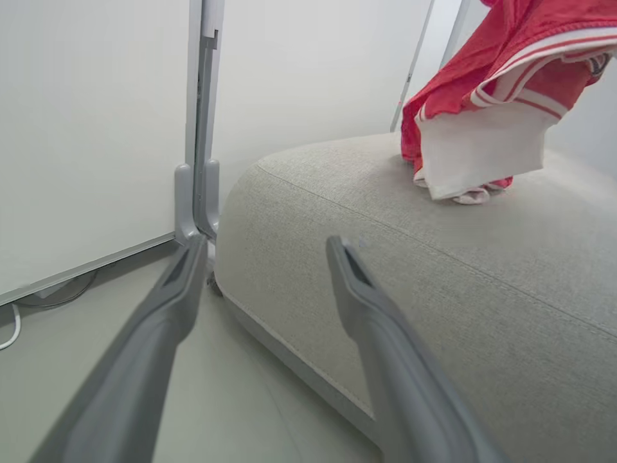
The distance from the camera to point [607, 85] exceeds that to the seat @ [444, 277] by 657 mm.
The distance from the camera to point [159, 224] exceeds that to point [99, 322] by 116 mm.
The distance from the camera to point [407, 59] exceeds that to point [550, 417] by 989 mm.
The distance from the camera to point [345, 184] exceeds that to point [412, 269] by 72 mm.
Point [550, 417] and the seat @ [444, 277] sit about 133 mm from each other.
